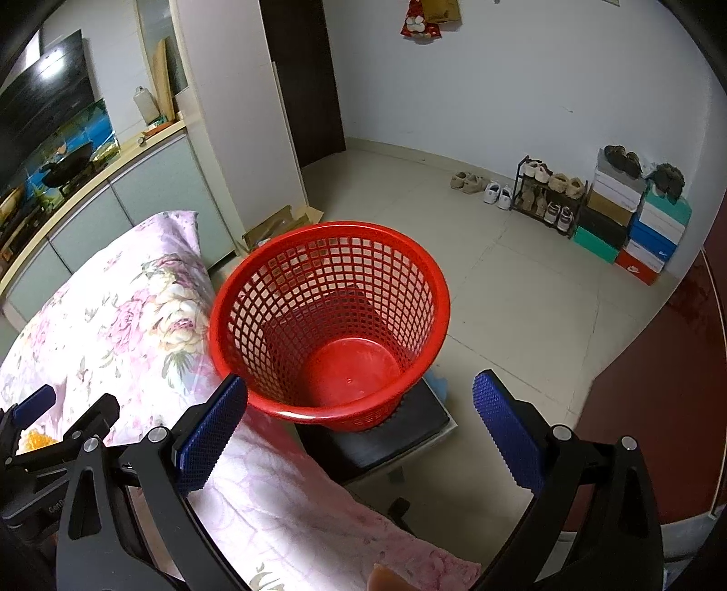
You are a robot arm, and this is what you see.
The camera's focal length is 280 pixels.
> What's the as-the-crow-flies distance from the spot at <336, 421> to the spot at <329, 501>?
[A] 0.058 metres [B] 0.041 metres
[A] 0.058 metres
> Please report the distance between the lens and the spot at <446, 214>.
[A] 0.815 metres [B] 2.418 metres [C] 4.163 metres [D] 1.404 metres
[D] 1.404 metres
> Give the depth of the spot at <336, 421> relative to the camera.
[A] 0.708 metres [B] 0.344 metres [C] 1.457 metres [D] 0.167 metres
[D] 0.167 metres
